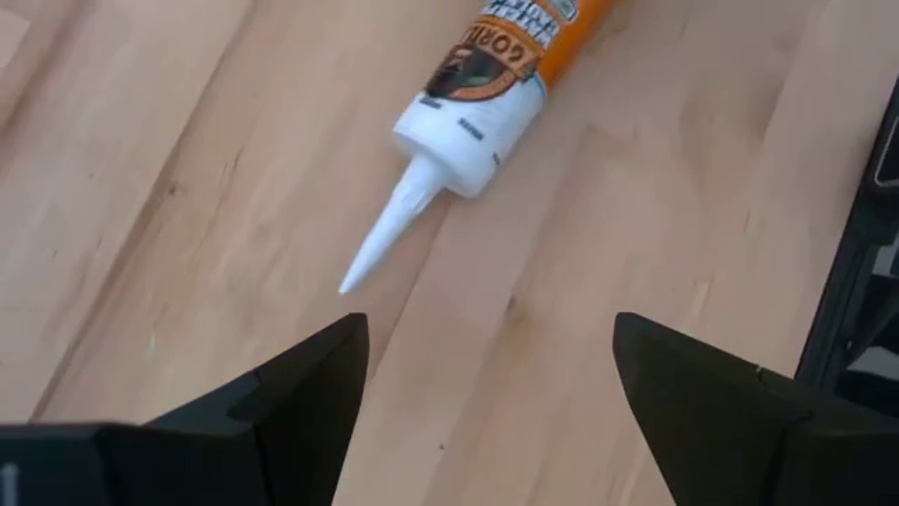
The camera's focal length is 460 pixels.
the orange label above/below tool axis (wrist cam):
3.1in up
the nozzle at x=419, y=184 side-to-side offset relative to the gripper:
1.0in left
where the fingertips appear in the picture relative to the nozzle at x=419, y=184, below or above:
below
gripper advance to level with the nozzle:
4.0in
